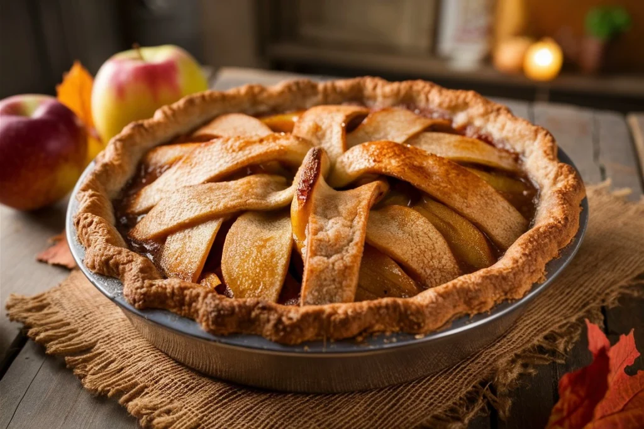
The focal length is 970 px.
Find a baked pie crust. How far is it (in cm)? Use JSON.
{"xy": [329, 208], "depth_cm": 45.5}
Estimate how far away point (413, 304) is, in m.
0.416
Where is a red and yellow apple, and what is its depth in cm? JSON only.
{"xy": [141, 85], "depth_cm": 62.9}
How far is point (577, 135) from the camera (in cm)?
67.7
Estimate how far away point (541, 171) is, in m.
0.515
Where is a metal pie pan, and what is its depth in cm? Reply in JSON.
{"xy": [317, 354], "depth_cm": 40.8}
